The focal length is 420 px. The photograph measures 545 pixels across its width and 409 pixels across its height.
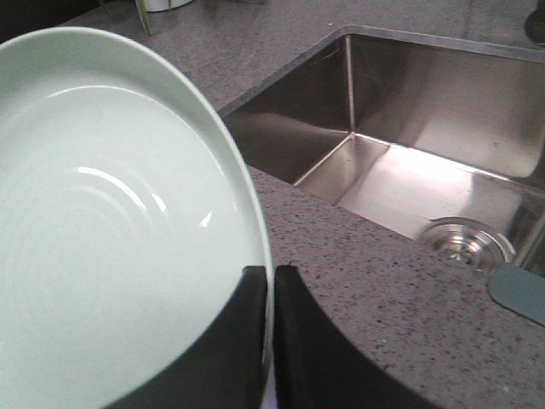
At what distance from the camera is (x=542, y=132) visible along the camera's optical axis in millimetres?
556

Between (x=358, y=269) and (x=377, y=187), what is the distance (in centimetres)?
38.2

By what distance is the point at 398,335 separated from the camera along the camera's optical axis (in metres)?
0.269

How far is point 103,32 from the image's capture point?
144mm

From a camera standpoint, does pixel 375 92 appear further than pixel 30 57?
Yes

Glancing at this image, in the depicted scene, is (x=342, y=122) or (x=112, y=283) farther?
(x=342, y=122)

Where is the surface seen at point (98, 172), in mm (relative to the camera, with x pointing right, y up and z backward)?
(-66, 7, -160)

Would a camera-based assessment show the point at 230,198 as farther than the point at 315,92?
No

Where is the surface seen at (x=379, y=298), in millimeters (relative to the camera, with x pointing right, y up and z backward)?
(74, -75, -292)

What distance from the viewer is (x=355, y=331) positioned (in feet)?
0.905

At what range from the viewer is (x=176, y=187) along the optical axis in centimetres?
15.1

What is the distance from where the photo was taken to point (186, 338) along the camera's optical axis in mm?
137

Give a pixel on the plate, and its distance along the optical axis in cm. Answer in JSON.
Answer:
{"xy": [111, 229], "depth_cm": 15.3}

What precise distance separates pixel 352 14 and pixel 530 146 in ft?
1.138

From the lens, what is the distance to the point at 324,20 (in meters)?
0.711

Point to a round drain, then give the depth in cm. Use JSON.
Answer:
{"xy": [464, 240], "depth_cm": 57.2}

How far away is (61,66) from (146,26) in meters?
0.713

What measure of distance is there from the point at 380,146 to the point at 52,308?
2.164 feet

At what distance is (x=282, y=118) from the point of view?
2.124 ft
